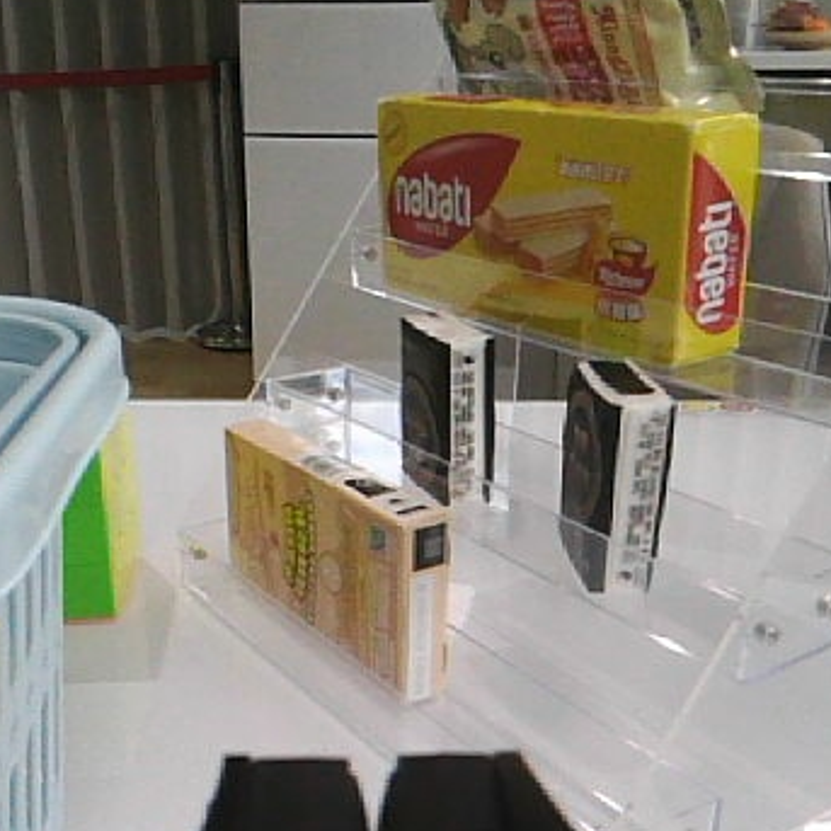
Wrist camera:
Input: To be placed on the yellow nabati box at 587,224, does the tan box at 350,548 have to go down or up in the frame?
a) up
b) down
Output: a)
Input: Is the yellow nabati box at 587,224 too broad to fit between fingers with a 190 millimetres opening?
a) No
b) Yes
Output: a)
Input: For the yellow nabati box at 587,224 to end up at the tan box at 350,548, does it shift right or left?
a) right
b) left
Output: b)
